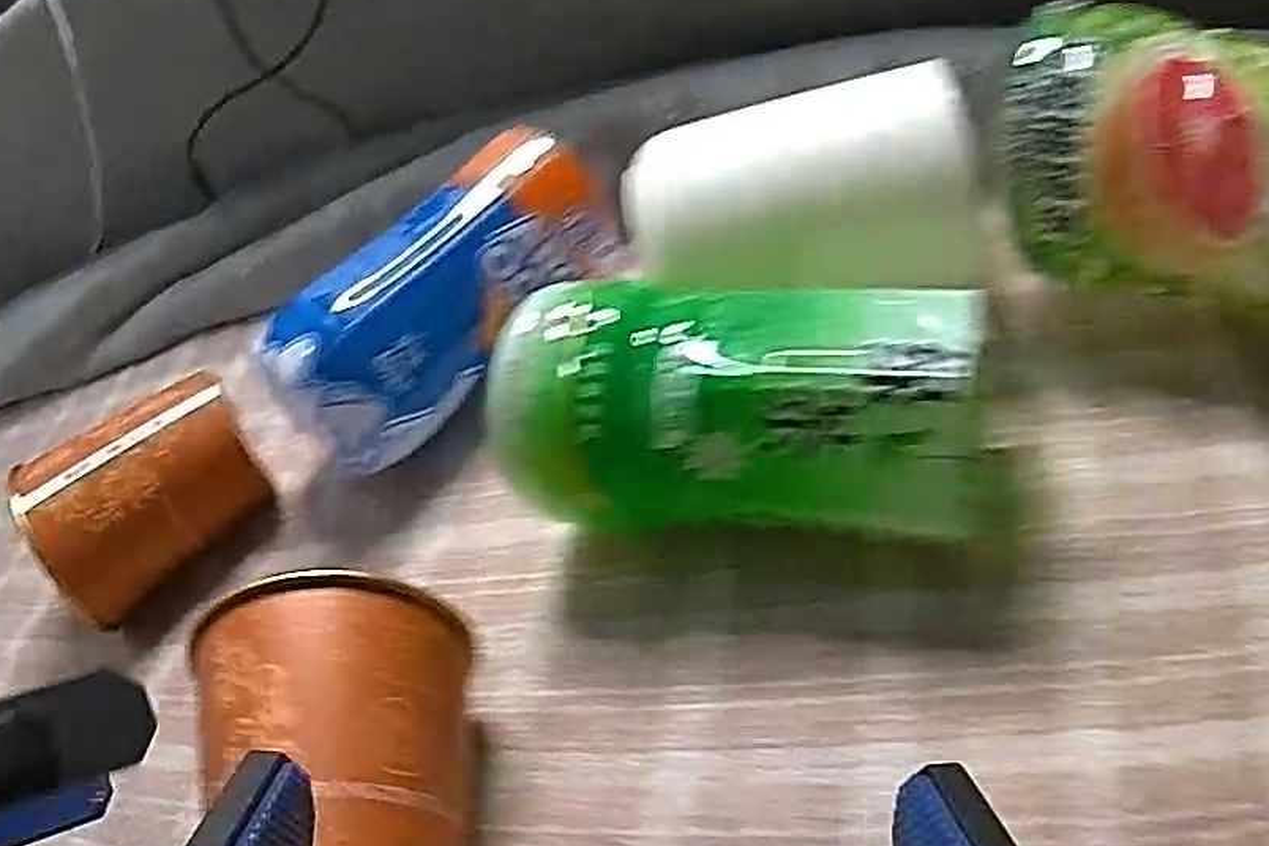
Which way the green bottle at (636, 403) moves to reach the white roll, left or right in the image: right.
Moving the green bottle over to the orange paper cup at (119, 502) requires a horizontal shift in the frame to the left.
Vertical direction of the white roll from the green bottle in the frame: up
